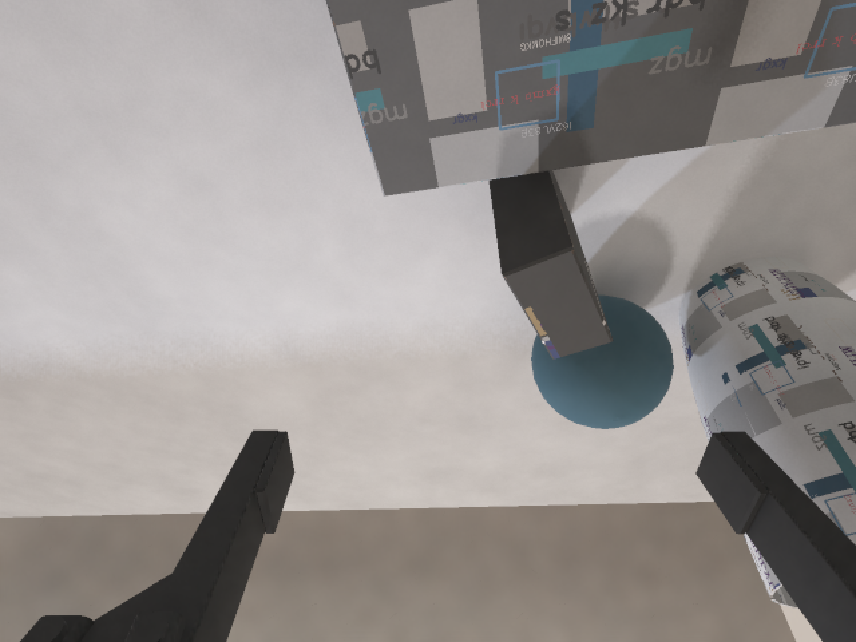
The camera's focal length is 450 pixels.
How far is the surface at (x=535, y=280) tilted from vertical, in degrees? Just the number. 90
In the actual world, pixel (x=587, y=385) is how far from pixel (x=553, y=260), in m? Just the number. 0.093
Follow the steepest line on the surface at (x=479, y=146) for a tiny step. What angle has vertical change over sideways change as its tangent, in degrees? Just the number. 0
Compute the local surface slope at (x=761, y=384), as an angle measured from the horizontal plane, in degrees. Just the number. 85
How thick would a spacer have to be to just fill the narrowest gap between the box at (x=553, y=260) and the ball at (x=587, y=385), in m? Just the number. 0.033
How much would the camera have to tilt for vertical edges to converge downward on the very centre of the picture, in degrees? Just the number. 47
